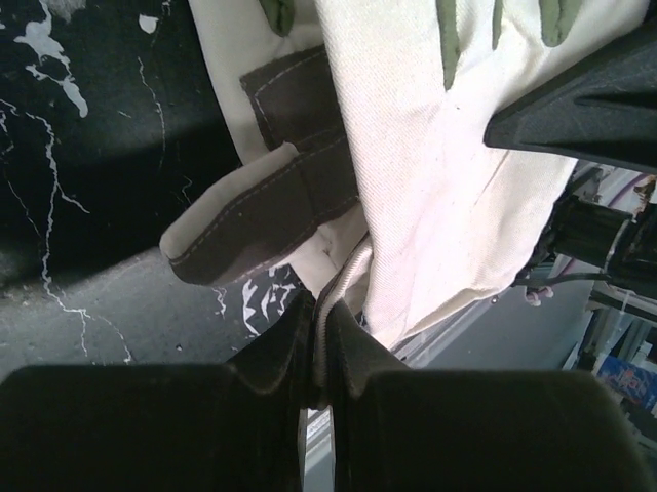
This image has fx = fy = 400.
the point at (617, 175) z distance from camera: 21 in
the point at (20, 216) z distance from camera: 5 in
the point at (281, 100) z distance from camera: 6 in
